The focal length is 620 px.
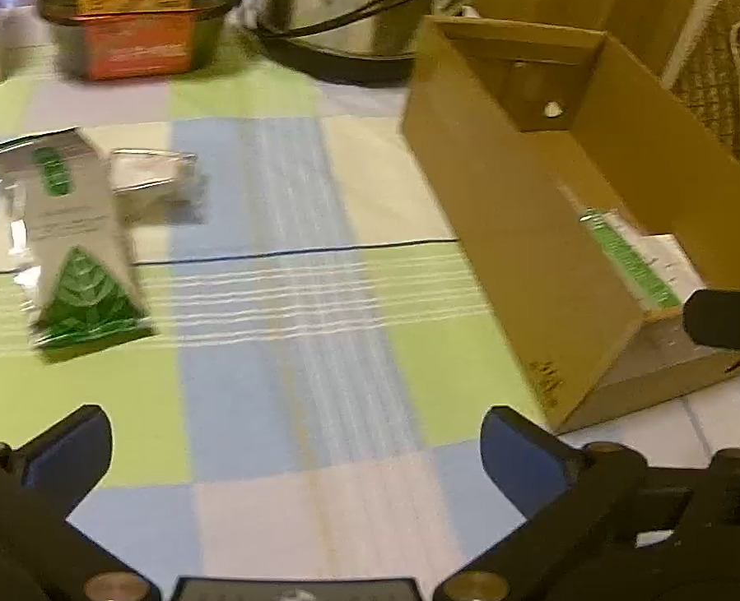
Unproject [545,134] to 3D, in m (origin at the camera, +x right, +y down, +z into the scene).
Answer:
(0.195, -0.178, 0.635)

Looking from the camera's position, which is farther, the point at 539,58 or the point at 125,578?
the point at 539,58

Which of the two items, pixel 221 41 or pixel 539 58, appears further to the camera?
pixel 221 41

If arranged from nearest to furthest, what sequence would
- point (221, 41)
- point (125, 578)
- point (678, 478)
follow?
point (125, 578)
point (678, 478)
point (221, 41)

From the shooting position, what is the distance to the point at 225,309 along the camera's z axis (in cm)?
41.6

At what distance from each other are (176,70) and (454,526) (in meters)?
0.498

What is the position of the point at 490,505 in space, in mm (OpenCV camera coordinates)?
(76, 127, 361)

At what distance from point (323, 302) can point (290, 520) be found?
6.47 inches

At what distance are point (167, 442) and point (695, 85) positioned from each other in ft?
3.234

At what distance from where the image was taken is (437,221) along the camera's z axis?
51.6cm

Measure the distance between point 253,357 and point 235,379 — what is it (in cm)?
2.1

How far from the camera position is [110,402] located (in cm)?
35.2

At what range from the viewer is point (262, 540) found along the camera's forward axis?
31.9 centimetres

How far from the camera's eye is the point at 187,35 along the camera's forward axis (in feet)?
1.750

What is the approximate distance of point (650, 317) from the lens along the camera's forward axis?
0.304 m

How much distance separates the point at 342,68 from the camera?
23.80 inches

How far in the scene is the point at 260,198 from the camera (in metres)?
0.493

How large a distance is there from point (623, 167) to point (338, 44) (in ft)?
1.038

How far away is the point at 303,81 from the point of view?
2.017 ft

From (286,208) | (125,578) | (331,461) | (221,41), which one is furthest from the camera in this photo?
(221,41)

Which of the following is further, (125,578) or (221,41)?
(221,41)

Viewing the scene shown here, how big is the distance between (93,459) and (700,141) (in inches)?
20.69

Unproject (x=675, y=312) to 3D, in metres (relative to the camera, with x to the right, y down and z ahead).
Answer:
(0.169, 0.008, 0.309)
